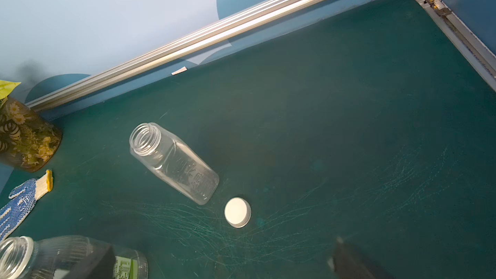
To grasp the square bottle located at [175, 163], the jaws have to slide left.
The fingertips would draw level with the square bottle located at [175, 163] after a forward move of 200 mm.
